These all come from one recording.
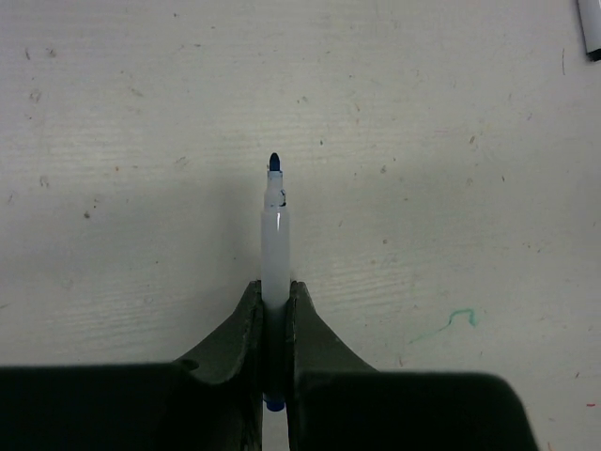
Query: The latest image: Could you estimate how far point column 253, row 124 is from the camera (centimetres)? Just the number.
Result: 14.4
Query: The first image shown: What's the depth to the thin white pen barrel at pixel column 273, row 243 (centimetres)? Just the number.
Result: 11.9
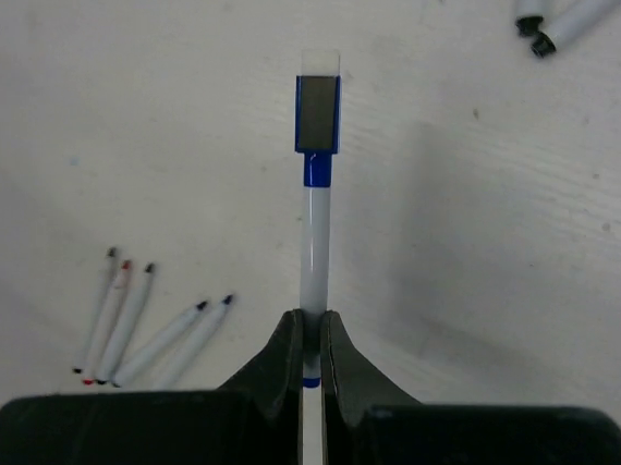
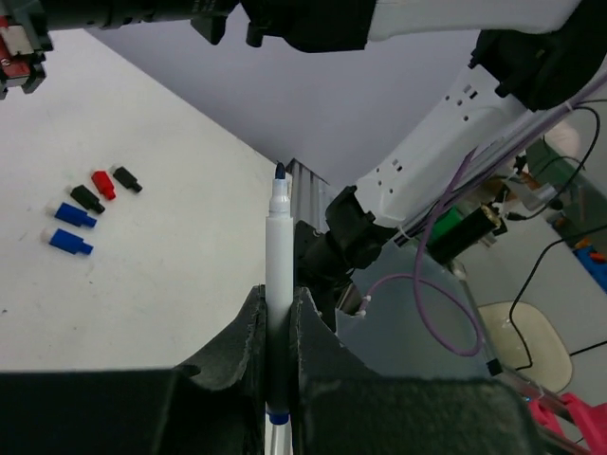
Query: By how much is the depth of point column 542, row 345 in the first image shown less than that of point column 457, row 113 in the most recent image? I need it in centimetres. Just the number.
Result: 19.7
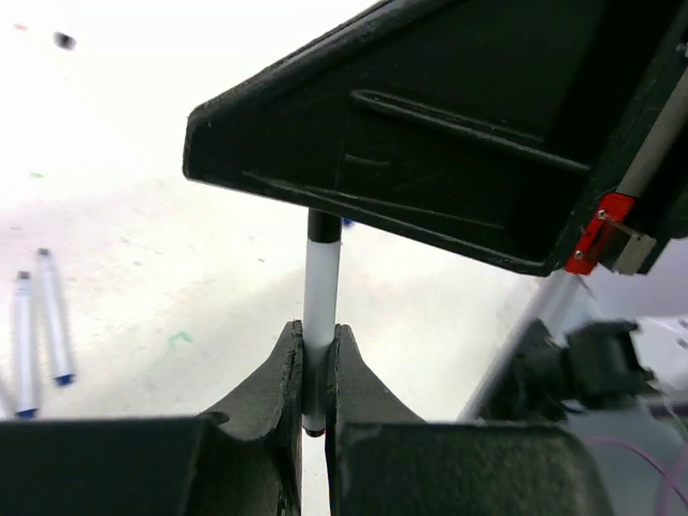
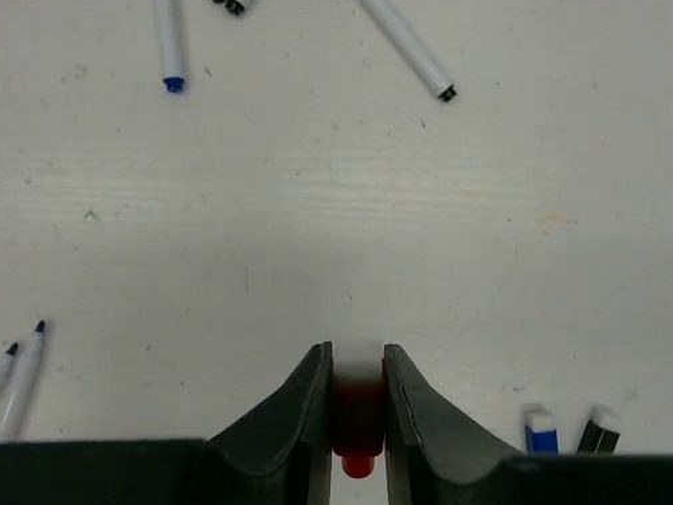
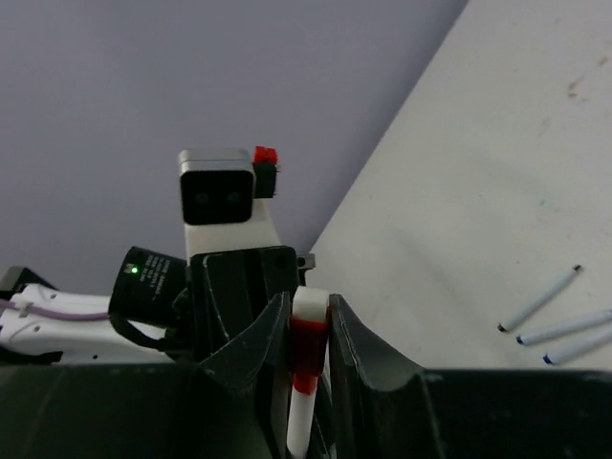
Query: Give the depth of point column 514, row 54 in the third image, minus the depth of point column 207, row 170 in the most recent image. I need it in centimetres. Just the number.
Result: 12.8
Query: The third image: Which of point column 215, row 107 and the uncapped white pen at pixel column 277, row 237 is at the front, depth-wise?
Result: uncapped white pen at pixel column 277, row 237
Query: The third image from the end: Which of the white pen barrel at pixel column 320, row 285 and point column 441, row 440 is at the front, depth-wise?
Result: point column 441, row 440
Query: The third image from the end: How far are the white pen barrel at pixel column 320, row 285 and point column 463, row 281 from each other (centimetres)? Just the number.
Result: 45.2
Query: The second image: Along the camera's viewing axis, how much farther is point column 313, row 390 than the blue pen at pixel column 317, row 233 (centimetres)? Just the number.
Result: 7.5
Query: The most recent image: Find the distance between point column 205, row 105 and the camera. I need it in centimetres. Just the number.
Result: 61.7
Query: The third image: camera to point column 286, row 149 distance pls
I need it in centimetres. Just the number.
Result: 75.7
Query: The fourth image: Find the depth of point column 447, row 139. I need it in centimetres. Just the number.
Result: 8.7
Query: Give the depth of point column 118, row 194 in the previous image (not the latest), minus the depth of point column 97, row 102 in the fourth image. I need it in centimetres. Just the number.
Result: -6.8
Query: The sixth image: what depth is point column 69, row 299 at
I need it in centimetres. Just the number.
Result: 37.6
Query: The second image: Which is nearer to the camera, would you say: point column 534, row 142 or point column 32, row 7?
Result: point column 534, row 142
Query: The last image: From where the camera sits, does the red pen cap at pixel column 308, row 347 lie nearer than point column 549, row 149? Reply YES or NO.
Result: YES
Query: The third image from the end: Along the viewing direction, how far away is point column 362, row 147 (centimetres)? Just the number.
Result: 8.6
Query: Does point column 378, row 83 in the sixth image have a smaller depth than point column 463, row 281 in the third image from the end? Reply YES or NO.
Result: NO
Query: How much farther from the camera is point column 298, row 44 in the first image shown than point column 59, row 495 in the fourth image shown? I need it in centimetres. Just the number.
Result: 11.5
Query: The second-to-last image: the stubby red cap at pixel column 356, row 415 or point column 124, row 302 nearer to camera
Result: stubby red cap at pixel column 356, row 415
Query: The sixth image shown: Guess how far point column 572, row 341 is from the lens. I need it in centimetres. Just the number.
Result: 29.4
